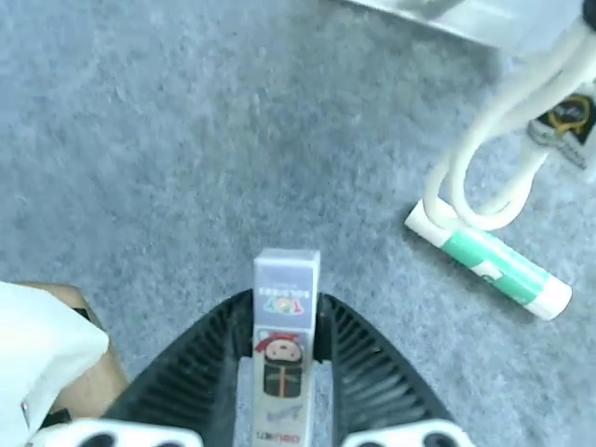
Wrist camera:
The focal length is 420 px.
Which sits in front relative to the camera, the small printed block @ <287, 280> or the green-and-white stick @ <489, 268>?
A) the small printed block
B) the green-and-white stick
-> A) the small printed block
How far does point <372, 191> lie from the point of view of this shot?
A) 9.1 in
B) 15.4 in
-> A) 9.1 in
Give me the range from the camera to point <144, 344>.
A) 8.1 in
B) 14.9 in
-> A) 8.1 in
depth of the bench @ <141, 140>
A) 21.4 in
B) 14.2 in
C) 9.4 in
-> C) 9.4 in
